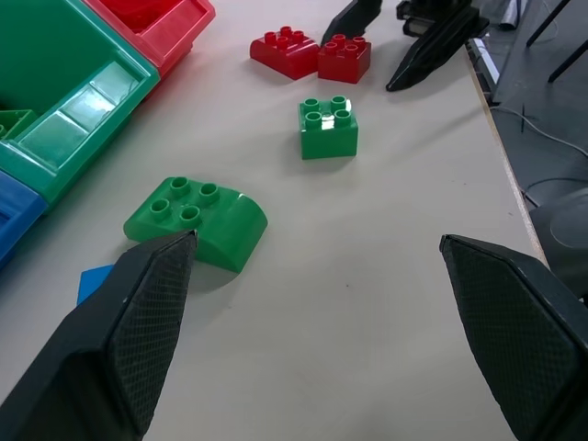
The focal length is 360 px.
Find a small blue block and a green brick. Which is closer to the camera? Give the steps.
Small blue block: at (93, 277), depth ≈ 12.7 cm
Green brick: at (329, 128), depth ≈ 19.3 cm
Compare the depths: 12.7 < 19.3
Answer: small blue block
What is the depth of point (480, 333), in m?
0.083
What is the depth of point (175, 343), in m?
0.086
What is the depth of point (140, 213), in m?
0.160
